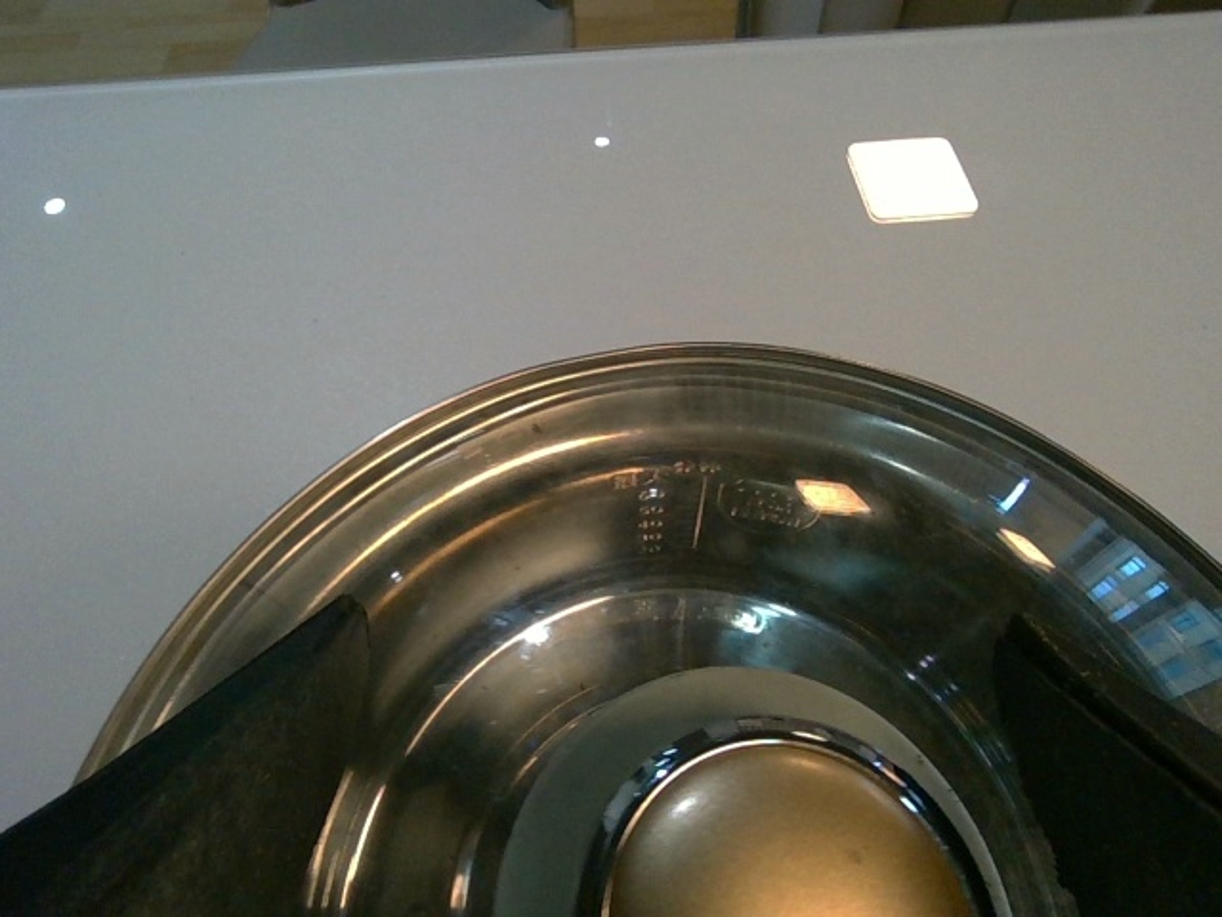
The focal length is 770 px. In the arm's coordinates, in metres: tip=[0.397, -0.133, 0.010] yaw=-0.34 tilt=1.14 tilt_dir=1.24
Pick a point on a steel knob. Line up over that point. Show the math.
Steel knob: pixel (783, 841)
Going straight down, the gripper lands at: (662, 705)
Offset right in the picture ≈ 0.010 m
Offset up in the picture ≈ -0.027 m
Picture right, in the arm's axes = (cos(yaw), sin(yaw)) = (cos(-0.34), sin(-0.34)) = (0.943, -0.333)
Picture up, in the arm's axes = (-sin(yaw), cos(yaw)) = (0.333, 0.943)
Move = offset right · picture right + offset up · picture up = 0.010 · (0.943, -0.333) + (-0.027) · (0.333, 0.943) = (0.000, -0.029) m
Target = tip + move = (0.397, -0.133) + (0.000, -0.029) = (0.397, -0.162) m
Length of the move = √(0.000² + (-0.029)²) = 0.029 m
Lined up before moving (within 0.02 m)? 0.029 ≥ 0.02, so no
